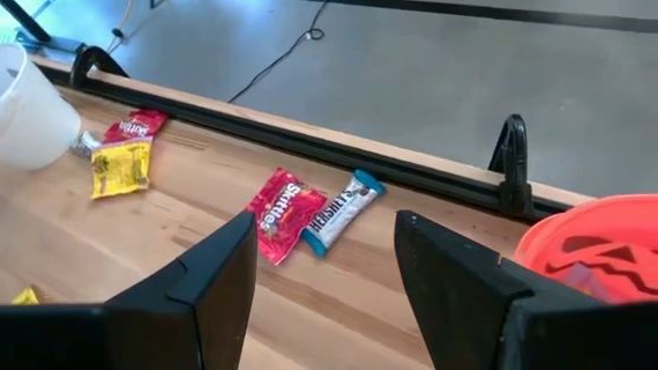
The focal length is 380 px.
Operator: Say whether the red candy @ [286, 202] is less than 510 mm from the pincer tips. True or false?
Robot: true
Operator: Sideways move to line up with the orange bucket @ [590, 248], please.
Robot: right: 189 mm
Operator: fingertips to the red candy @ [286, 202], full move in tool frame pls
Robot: left: 20 mm, down: 117 mm, forward: 248 mm
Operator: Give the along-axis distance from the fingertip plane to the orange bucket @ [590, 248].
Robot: ~120 mm
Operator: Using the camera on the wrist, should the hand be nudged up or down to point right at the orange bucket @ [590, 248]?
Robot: down
